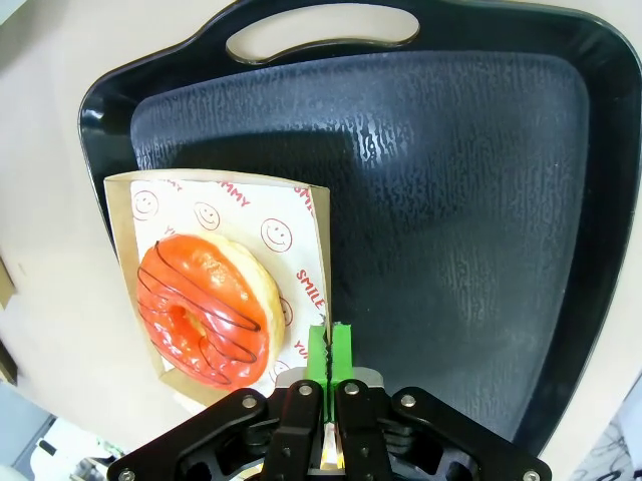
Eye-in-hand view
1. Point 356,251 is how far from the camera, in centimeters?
19.4
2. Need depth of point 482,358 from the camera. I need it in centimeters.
21.0
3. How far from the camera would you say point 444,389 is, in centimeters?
23.0
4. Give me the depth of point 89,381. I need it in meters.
0.380
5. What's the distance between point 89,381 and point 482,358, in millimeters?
447
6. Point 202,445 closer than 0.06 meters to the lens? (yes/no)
no
